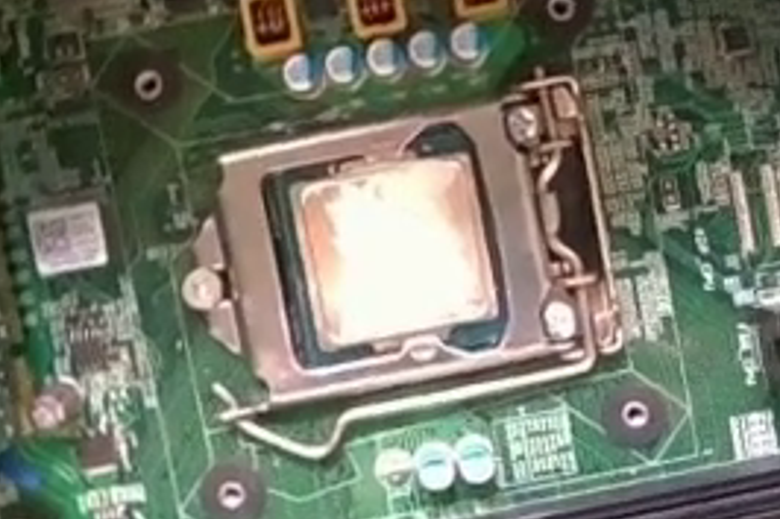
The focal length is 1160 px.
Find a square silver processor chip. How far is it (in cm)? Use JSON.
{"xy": [394, 233], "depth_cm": 20.5}
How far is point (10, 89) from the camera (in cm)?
20.6
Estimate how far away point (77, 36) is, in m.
0.205
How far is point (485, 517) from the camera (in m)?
0.210
